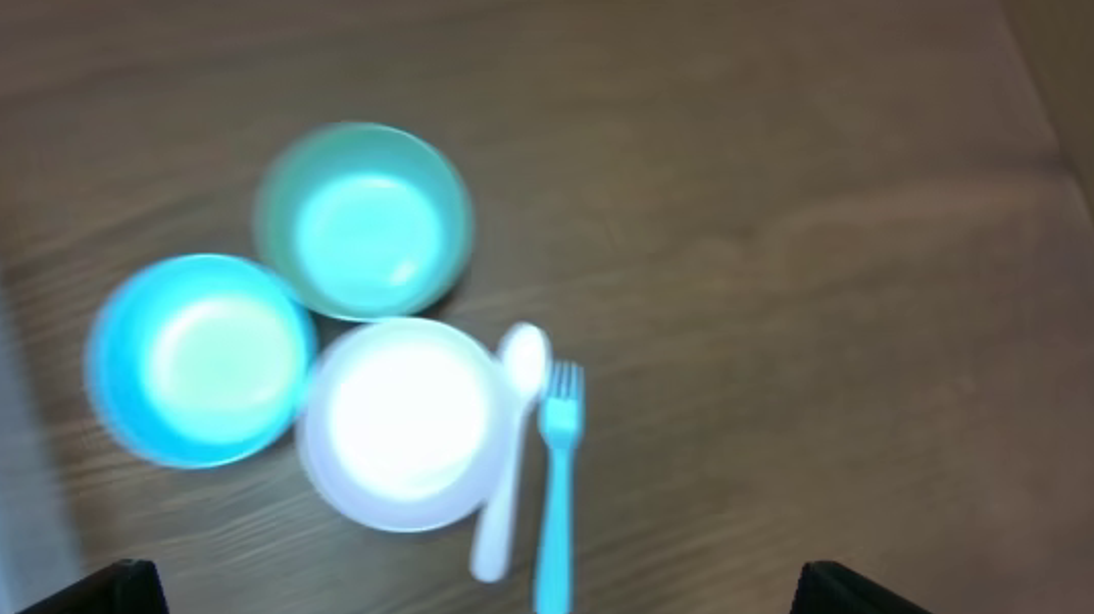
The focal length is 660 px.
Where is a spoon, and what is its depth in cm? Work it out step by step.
Position in the image: (523, 347)
Endpoints: (494, 581), (528, 324)
Size in the image = √((528 - 494)² + (581 - 324)²) = 259 px
Real size ≈ 16.2 cm
Distance from the camera = focal length × real size / size in the image = 660 × 16.2 / 259 = 41.3 cm
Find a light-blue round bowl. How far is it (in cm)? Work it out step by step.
Position in the image: (201, 345)
Endpoints: (86, 362), (311, 362)
Size in the image = 311 - 86 = 225 px
Real size ≈ 12.9 cm
Distance from the camera = focal length × real size / size in the image = 660 × 12.9 / 225 = 37.8 cm
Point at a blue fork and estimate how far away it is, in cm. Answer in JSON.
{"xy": [564, 396], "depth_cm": 42.5}
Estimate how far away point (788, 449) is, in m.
0.43
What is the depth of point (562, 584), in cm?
40.4
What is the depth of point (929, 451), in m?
0.44
